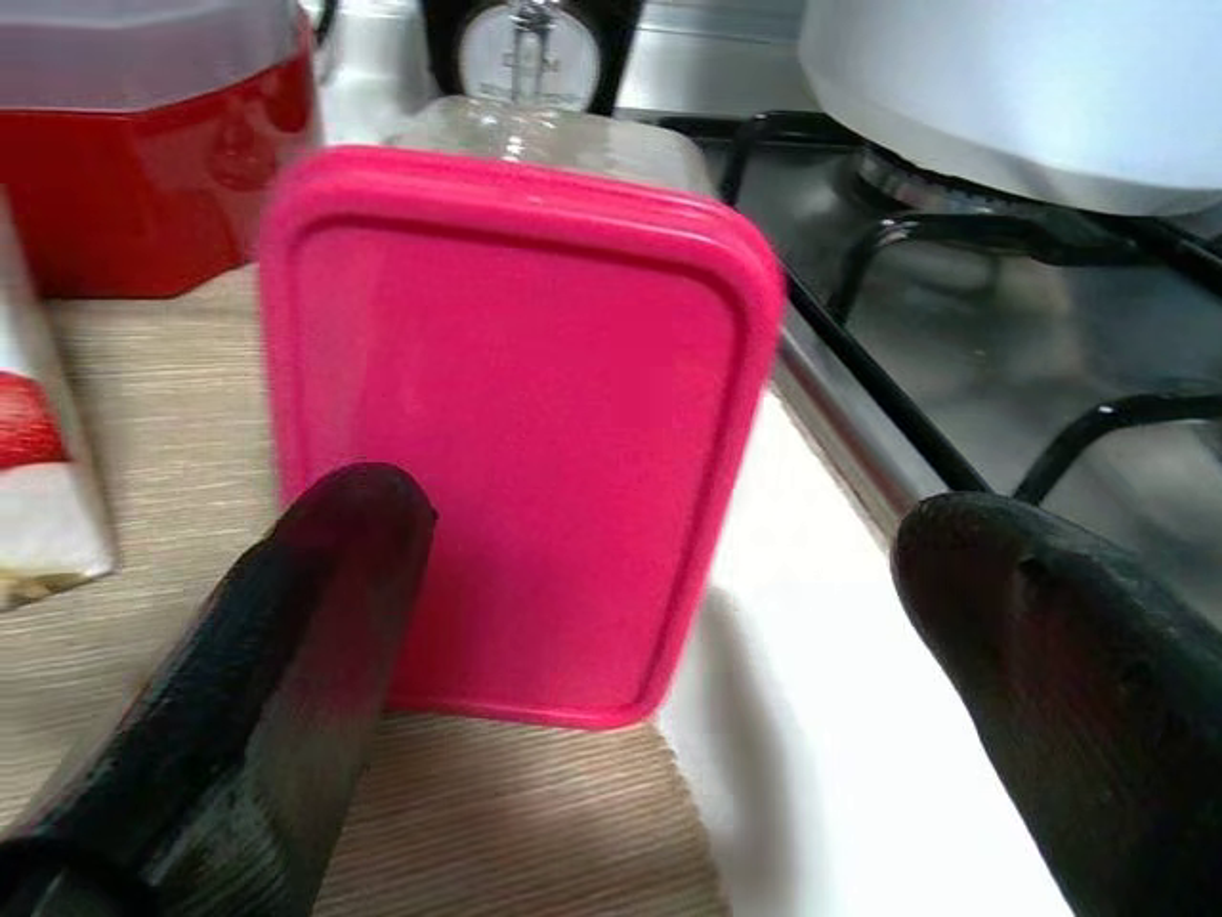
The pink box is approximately 6.3cm in width.
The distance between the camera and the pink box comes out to 10.4cm.
